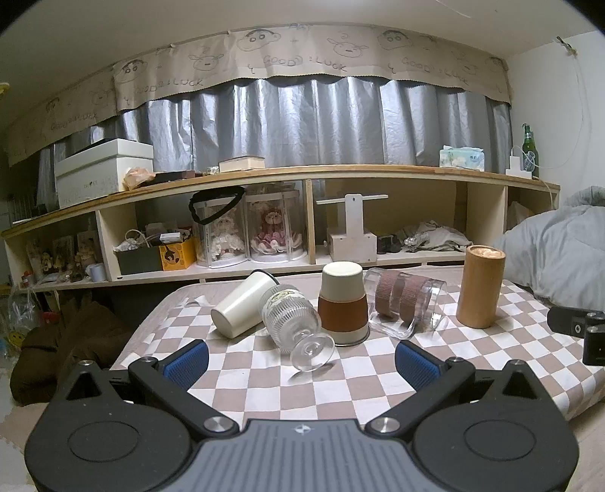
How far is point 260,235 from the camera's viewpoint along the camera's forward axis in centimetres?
89.4

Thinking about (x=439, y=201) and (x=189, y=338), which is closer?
(x=189, y=338)

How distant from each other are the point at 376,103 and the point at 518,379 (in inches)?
45.37

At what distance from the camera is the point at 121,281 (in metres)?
0.817

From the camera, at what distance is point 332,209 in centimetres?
94.9

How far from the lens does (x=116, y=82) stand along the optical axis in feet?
2.673

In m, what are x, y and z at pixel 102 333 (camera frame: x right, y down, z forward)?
(-0.538, 0.157, 0.613)

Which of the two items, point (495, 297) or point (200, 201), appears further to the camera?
point (200, 201)

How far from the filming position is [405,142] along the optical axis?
3.260 feet

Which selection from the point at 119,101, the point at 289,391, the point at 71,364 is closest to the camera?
the point at 289,391

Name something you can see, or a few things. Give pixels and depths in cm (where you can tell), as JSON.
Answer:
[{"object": "long wooden shelf", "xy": [302, 172], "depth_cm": 73.3}, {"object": "ribbed stemmed glass", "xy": [292, 323]}, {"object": "white cup", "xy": [241, 307], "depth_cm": 41.4}, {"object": "checkered cloth", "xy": [369, 383], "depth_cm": 31.5}, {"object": "tall wooden cup", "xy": [479, 285], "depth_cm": 37.0}]

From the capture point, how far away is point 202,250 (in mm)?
879

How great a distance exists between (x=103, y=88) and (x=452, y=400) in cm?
150.2

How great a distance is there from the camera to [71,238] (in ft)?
3.163

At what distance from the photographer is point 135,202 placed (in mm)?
977

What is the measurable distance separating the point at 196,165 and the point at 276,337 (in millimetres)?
954

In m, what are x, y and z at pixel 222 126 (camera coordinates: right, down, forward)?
(-0.316, -0.586, 0.978)

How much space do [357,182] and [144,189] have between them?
73.0 centimetres
